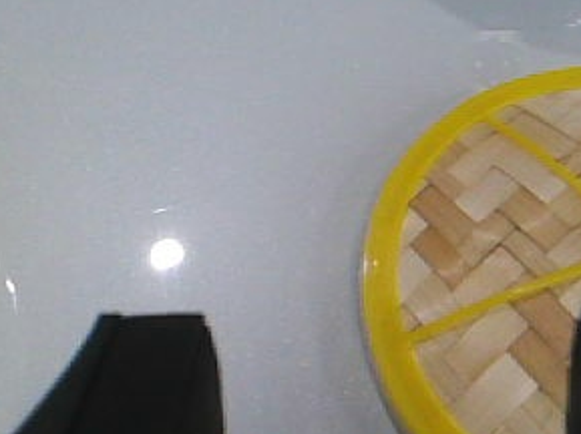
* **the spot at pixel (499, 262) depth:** 391 mm
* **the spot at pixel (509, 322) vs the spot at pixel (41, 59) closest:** the spot at pixel (509, 322)
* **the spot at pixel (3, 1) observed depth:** 531 mm
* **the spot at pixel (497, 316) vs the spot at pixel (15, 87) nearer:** the spot at pixel (497, 316)
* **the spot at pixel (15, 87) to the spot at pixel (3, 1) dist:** 62 mm
